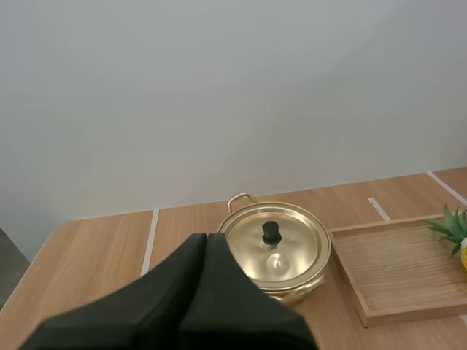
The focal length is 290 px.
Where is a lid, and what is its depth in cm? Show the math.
Pixel: (278, 240)
Edges: (221, 226), (325, 264)
Span in pixels = √((325 − 221)² + (264 − 226)²) = 111 px
Real span ≈ 16.4 cm
Distance from the camera = focal length × real span ÷ span in pixels = 290 × 16.4 ÷ 111 = 42.8 cm
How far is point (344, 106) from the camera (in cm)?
52.5
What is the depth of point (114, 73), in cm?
45.3
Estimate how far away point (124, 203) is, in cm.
59.9
